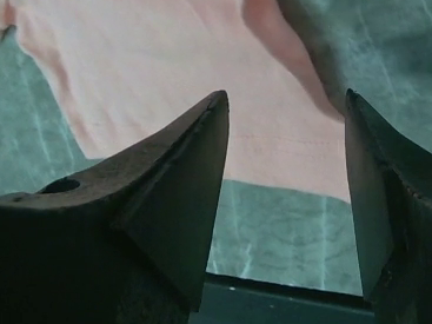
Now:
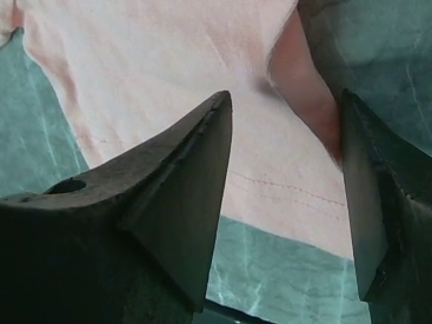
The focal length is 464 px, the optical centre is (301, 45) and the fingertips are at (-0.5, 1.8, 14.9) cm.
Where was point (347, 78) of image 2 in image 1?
[310, 27]
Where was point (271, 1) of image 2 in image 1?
out of view
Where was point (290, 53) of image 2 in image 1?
[259, 4]
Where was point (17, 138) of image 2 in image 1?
[10, 140]
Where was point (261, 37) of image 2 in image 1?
out of view
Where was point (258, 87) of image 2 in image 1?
[234, 43]
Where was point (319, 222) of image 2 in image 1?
[298, 165]
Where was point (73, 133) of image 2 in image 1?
[67, 122]
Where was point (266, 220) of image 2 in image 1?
[251, 173]
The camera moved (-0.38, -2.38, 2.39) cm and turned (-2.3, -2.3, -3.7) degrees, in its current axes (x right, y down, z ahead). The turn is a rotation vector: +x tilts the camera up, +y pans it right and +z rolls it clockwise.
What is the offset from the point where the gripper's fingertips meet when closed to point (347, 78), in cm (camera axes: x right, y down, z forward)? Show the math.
Same point in image 1: (310, 27)
Lens distortion: small
Without the rotation = (310, 27) rotated by (2.3, 2.3, 3.7) degrees = (330, 9)
Disparity in y = 9 - 78 = -69 px
Pixels from centre = 9 - 45 = -36 px
Depth = (focal length * move down - pixels from centre * move ahead) / disparity = (464 * (-2.38) - (-36) * 2.39) / (-69) = (-1104.32 - (-86.04)) / (-69) = -1018.28 / (-69) = 14.8 cm
Right of the camera = (x - centre x) * depth / focal length = (347 - 301) * 14.8 / 464 = 1.5 cm
Down from the camera = (y - centre y) * depth / focal length = (78 - 45) * 14.8 / 464 = 1.1 cm
From the fingertips = (right, down, depth) - fingertips = (1.5, 1.1, 14.8) - (-0.5, 1.8, 14.9) = (2.0, -0.7, -0.1) cm
Between the fingers? yes
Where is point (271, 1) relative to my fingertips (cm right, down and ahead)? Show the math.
Same point in image 1: out of view, so can't triangulate
Estimated depth ≈ 13.7 cm
Right of the camera = (x - centre x) * depth / focal length = (271 - 301) * 13.7 / 464 = -0.9 cm
Down from the camera = (y - centre y) * depth / focal length = (1 - 45) * 13.7 / 464 = -1.3 cm
From the fingertips = (right, down, depth) - fingertips = (-0.9, -1.3, 13.7) - (-0.5, 1.8, 14.9) = (-0.4, -3.1, -1.2) cm
Between the fingers? no
